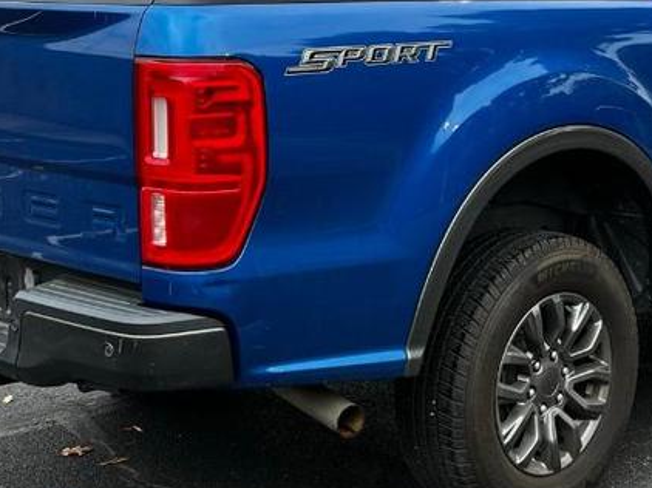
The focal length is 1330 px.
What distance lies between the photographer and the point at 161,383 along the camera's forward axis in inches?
122

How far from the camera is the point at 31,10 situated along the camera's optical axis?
10.8 ft

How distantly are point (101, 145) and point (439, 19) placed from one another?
0.89 m

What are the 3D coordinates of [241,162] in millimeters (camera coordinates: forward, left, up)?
(3026, 189, 184)

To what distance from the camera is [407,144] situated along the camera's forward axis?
10.7ft

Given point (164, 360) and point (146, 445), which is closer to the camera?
point (164, 360)

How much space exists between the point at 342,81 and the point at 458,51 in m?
0.38

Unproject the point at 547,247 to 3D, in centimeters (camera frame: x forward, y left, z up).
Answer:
(366, -61, -1)

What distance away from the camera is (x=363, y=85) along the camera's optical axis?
10.4ft

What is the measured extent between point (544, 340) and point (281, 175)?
3.42ft

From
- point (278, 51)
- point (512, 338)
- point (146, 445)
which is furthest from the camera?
point (146, 445)

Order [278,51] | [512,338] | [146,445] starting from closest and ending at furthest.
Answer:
1. [278,51]
2. [512,338]
3. [146,445]

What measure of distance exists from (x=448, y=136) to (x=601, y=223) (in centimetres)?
99

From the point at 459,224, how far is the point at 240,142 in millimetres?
676

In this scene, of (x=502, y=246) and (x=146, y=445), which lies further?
(x=146, y=445)

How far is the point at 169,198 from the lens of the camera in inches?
120

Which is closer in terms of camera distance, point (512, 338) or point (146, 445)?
point (512, 338)

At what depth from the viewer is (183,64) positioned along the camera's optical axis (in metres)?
2.96

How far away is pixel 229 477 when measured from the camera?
4.24 meters

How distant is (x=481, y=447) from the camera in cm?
352

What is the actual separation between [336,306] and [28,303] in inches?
28.7

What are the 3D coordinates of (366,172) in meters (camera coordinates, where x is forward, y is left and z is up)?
(3.22, -0.10, 0.17)

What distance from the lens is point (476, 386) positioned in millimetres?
3483
